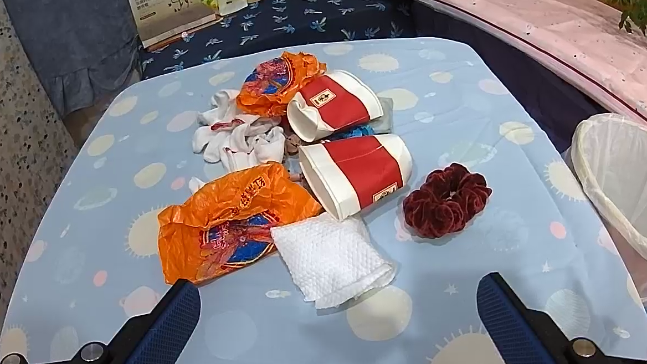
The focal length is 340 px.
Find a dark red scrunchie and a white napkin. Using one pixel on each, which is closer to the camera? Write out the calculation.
Dark red scrunchie: at (452, 194), depth ~ 29.6 cm
White napkin: at (333, 262), depth ~ 25.2 cm
Comparison: 25.2 < 29.6
Answer: white napkin
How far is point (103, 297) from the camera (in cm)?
25.9
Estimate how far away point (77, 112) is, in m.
0.823
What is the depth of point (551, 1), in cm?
68.9
